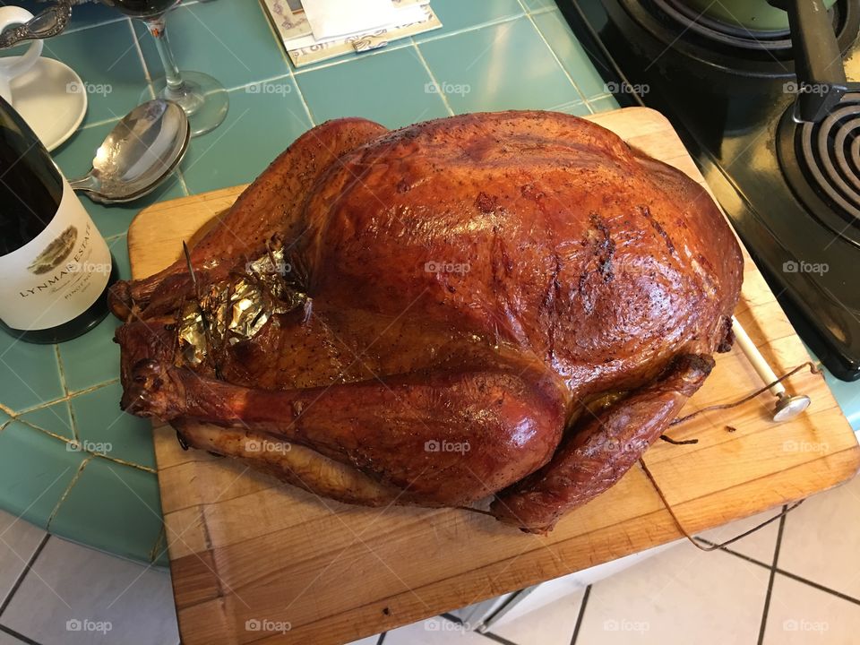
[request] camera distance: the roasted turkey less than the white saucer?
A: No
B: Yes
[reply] B
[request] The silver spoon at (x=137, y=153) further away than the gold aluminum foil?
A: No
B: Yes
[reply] B
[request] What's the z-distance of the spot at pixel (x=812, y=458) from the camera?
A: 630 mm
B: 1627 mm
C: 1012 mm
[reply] A
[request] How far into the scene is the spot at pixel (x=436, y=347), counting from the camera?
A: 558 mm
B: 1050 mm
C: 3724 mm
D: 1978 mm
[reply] A
